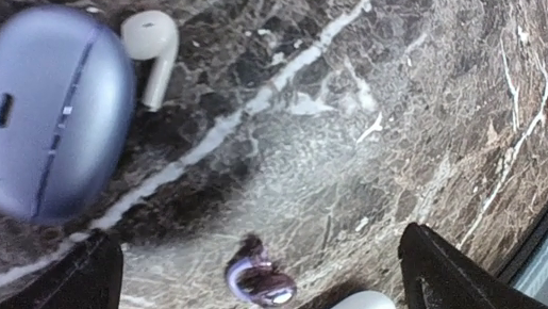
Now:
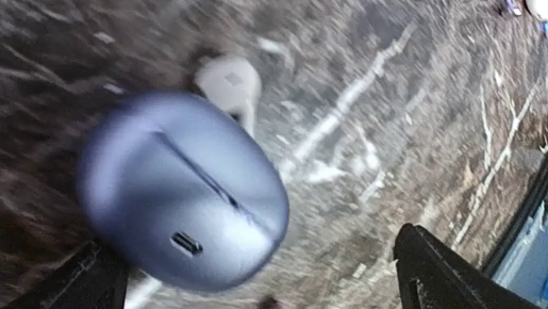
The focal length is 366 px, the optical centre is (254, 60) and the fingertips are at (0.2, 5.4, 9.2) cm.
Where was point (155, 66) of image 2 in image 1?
out of view
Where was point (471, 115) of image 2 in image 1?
[491, 69]
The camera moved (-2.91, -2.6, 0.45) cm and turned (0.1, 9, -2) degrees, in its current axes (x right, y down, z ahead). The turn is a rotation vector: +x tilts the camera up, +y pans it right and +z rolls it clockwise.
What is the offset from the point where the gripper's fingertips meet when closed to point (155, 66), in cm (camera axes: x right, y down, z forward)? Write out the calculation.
Same point in image 1: out of view, so can't triangulate
Depth ~ 10.3 cm
Right of the camera = (x - centre x) * depth / focal length = (155 - 254) * 10.3 / 366 = -2.8 cm
Down from the camera = (y - centre y) * depth / focal length = (66 - 60) * 10.3 / 366 = 0.2 cm
From the fingertips = (right, down, depth) - fingertips = (-2.8, 0.2, 10.3) - (0.2, 5.4, 9.2) = (-3.0, -5.2, 1.1) cm
Between the fingers? no
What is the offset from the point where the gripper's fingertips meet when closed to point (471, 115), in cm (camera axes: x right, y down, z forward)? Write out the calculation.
Same point in image 1: (491, 69)
Lens distortion: large, but it mostly cancels out here
With the camera's turn undone = (491, 69) rotated by (-0.1, -9, 2) degrees = (416, 76)
Shift in x = 416 - 471 = -55 px
Pixels from centre = 416 - 254 = 162 px
Depth = (focal length * move right - pixels from centre * move ahead) / shift = (366 * (-2.91) - 162 * 0.45) / (-55) = (-1065.06 - 72.9) / (-55) = -1137.96 / (-55) = 20.7 cm
Right of the camera ~ 14.2 cm
Down from the camera ~ 3.6 cm
From the fingertips = (right, down, depth) - fingertips = (14.2, 3.6, 20.7) - (0.2, 5.4, 9.2) = (14.0, -1.8, 11.5) cm
Between the fingers? no
